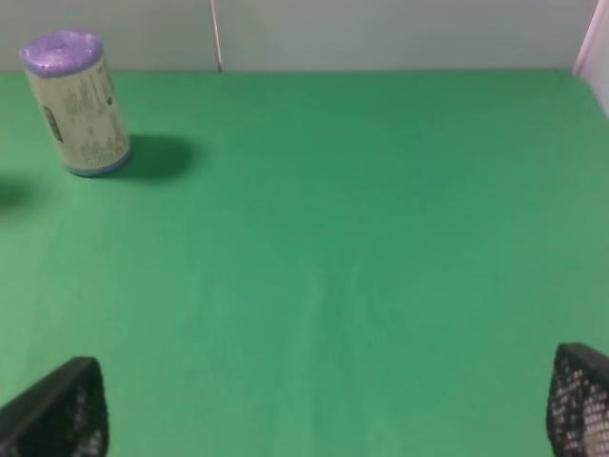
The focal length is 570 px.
I'd like the distance from the camera to pixel (x=382, y=351). (in cm) Approx. 38.2 centimetres
Judging from the image, how far is pixel (x=210, y=63) from pixel (x=382, y=351) in cm? Approx. 39.0 centimetres
Camera-to-pixel (x=138, y=64) range in cm? Approx. 62.6 centimetres
Distance of pixel (x=210, y=63) from the lens in cm? Approx. 62.6 centimetres
Quick one: depth of pixel (x=422, y=32) in cm? Approx. 60.6 centimetres
